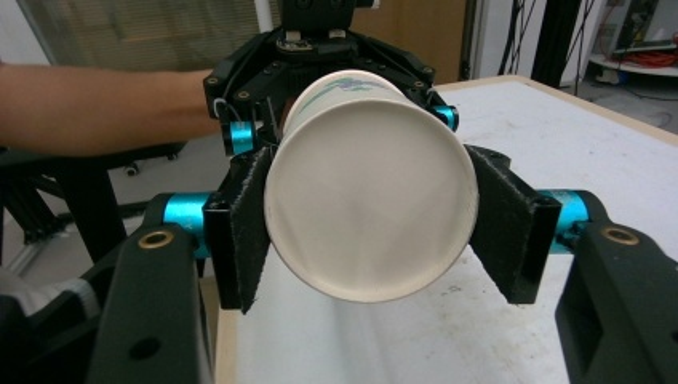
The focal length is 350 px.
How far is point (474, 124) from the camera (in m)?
0.501
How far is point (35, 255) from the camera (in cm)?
135.8
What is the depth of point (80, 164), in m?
0.419
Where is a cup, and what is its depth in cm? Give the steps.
Location: (368, 199)
Opposite edges: (301, 279), (427, 112)
Apparent span = √((427 − 301)² + (279 − 112)²) = 209 px
True span ≈ 5.3 cm
Distance from the camera = focal length × true span ÷ apparent span = 350 × 5.3 ÷ 209 = 8.9 cm
